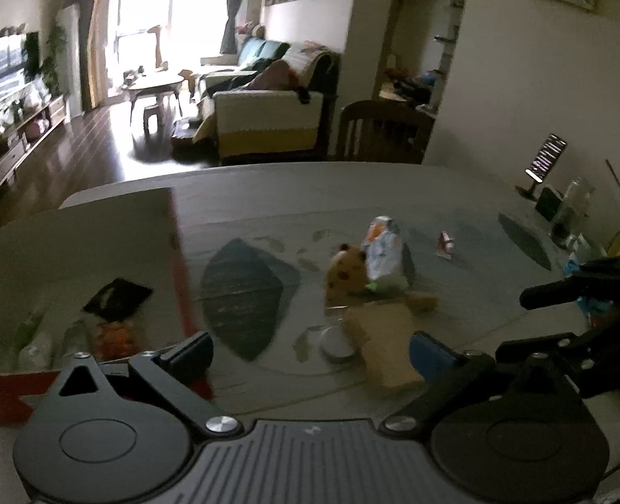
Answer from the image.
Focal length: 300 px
the dark leaf-shaped mat at (242, 295) camera depth:
0.356m
proximity winner the crinkled snack bag at (382, 250) vs the orange toy at (115, 336):
The orange toy
the black packet at (117, 297) distance from viewpoint:
0.283m
depth of the box at (138, 251):
0.349m
depth gap the small wrapped sweet at (445, 244) vs the small plush at (343, 270):
0.140m
the dark leaf-shaped mat at (242, 295) to the tabletop at (315, 193) straight line:
0.265m
the box at (138, 251) → the tan card at (383, 347) length:
0.315m
sensor-to-tabletop at (315, 193) distance:
0.549m
